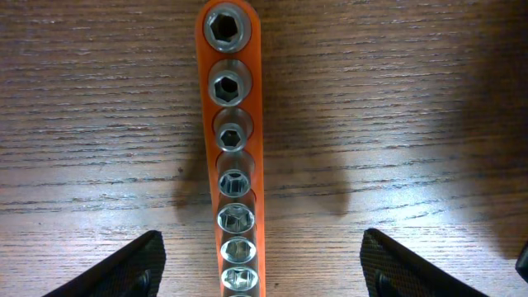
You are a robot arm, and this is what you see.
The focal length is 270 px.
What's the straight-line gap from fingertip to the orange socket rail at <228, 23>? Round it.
Approximately 3 in.
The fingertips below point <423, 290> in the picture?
No.
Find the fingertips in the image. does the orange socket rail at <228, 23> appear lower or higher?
Higher.
